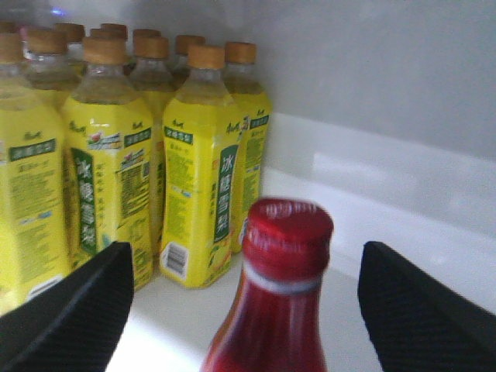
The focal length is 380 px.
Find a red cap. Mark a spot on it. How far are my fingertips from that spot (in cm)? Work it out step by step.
Where the fingertips would meet: pixel (249, 267), depth: about 12.0 cm
Red cap: pixel (288, 234), depth: about 11.4 cm
Ahead = object depth - fingertip depth = 11.4 - 12.0 = -0.6 cm
Right of the fingertips: about 1.2 cm
Down from the fingertips: about -1.1 cm
Distance = sqrt(ahead^2 + right^2 + down^2) = sqrt((-0.6)^2 + 1.2^2 + (-1.1)^2) = 1.7 cm
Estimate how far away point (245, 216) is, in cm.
42.1
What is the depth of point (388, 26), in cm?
33.0
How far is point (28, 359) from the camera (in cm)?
6.3
